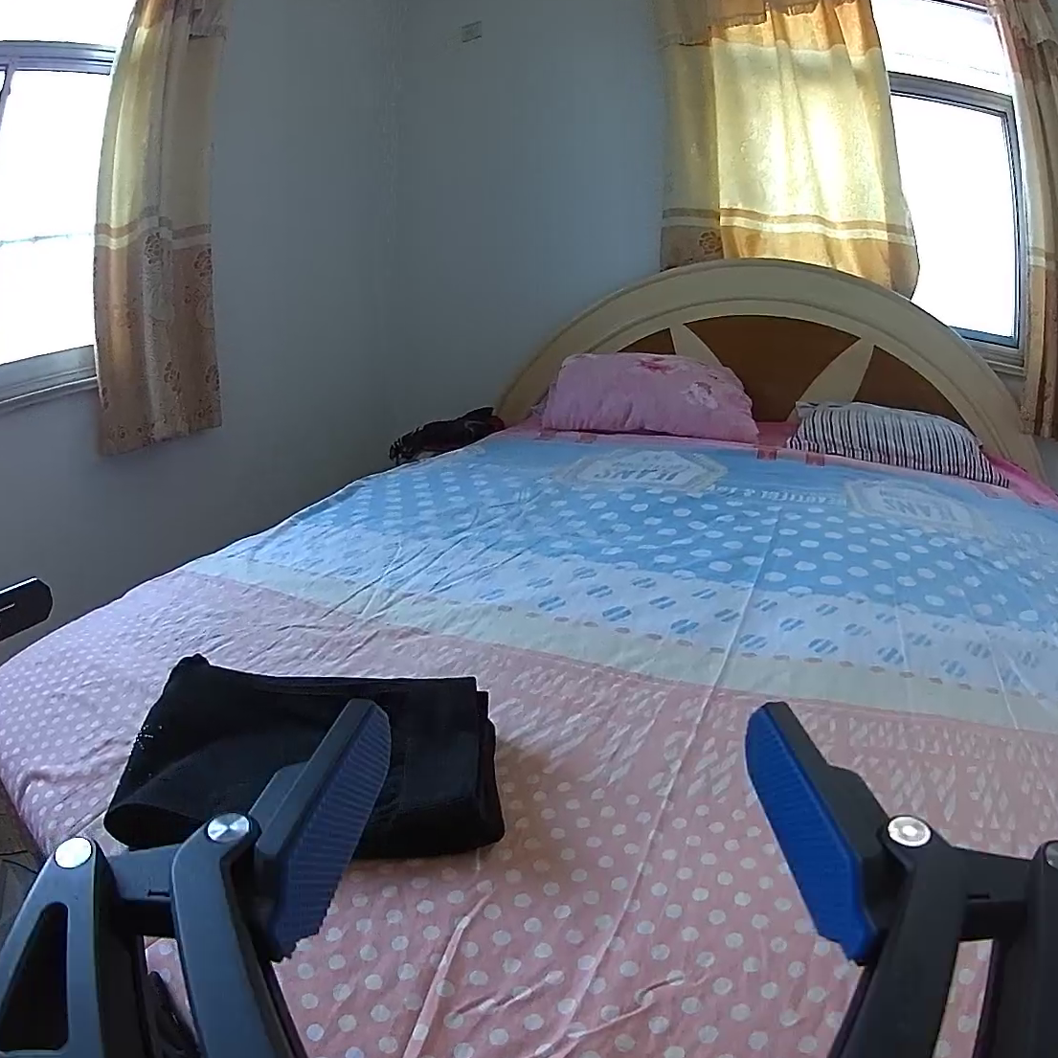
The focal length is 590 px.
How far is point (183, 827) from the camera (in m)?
0.29
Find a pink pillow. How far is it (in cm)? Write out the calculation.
Pixel: (624, 393)
Edges: (550, 388), (751, 401)
Span in the image = √((751 - 550)² + (401 - 388)²) = 201 px
True span ≈ 56.6 cm
Depth = focal length × true span / span in the image = 590 × 56.6 / 201 = 166.1 cm
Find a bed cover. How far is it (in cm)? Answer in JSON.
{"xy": [624, 967], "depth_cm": 25.4}
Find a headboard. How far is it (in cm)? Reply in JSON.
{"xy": [799, 332], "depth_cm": 168.9}
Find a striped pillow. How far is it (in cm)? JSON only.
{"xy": [858, 431], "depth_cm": 146.2}
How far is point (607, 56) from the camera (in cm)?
160.2
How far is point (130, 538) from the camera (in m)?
1.28
